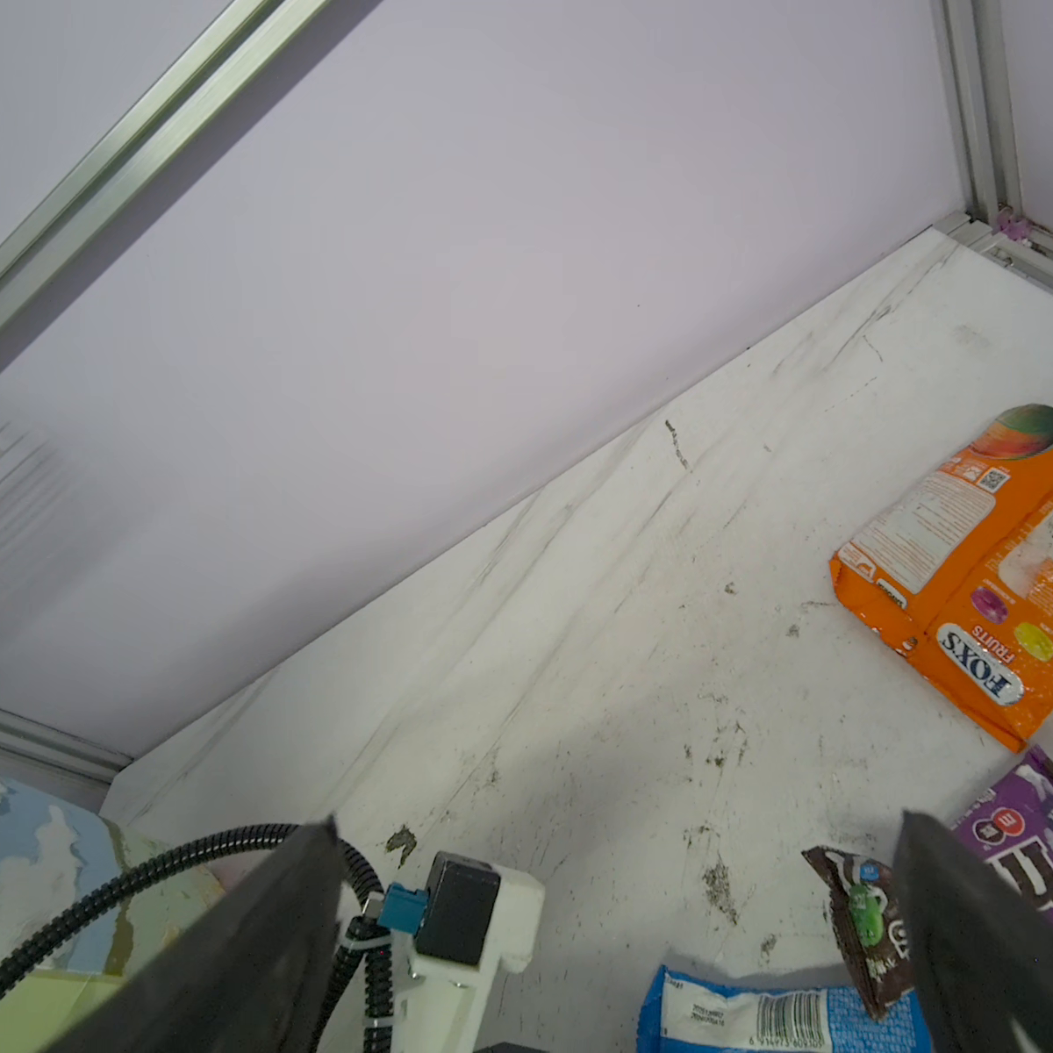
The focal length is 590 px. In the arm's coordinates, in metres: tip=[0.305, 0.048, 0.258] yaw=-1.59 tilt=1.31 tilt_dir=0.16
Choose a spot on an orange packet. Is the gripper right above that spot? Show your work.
Orange packet: at (1019, 557)
Spot straight below the gripper: (941, 1022)
Error right in the image ≈ 0.104 m
Error up in the image ≈ 0.155 m
Image right, in the arm's axes = (cos(yaw), sin(yaw)) = (cos(-1.59), sin(-1.59)) = (-0.019, -1.000)
Image up, in the arm's axes = (-sin(yaw), cos(yaw)) = (1.000, -0.019)
Move = error right × image right + error up × image up = 0.104 × (-0.019, -1.000) + 0.155 × (1.000, -0.019) = (0.153, -0.107) m
Goal = tip + move = (0.305, 0.048) + (0.153, -0.107) = (0.458, -0.059) m
Length of the move = √(0.153² + (-0.107)²) = 0.187 m
Lined up (within 0.02 m)? 0.187 ≥ 0.02, so no
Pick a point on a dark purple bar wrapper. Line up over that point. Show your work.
Dark purple bar wrapper: at (1031, 827)
Spot straight below the gripper: (941, 1022)
Error right in the image ≈ 0.060 m
Error up in the image ≈ 0.052 m
Image right, in the arm's axes = (cos(yaw), sin(yaw)) = (cos(-1.59), sin(-1.59)) = (-0.019, -1.000)
Image up, in the arm's axes = (-sin(yaw), cos(yaw)) = (1.000, -0.019)
Move = error right × image right + error up × image up = 0.060 × (-0.019, -1.000) + 0.052 × (1.000, -0.019) = (0.051, -0.061) m
Goal = tip + move = (0.305, 0.048) + (0.051, -0.061) = (0.356, -0.013) m
Length of the move = √(0.051² + (-0.061)²) = 0.080 m
Lined up before the move (within 0.02 m)? 0.080 ≥ 0.02, so no
